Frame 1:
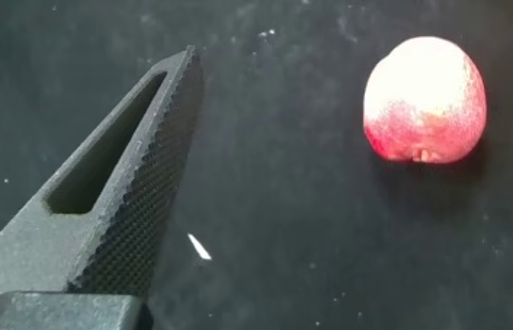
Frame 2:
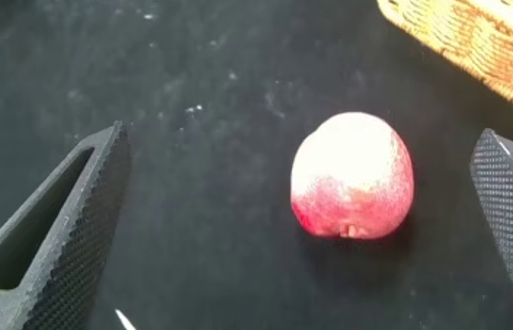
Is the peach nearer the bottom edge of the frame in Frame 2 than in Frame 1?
yes
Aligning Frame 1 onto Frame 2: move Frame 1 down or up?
down
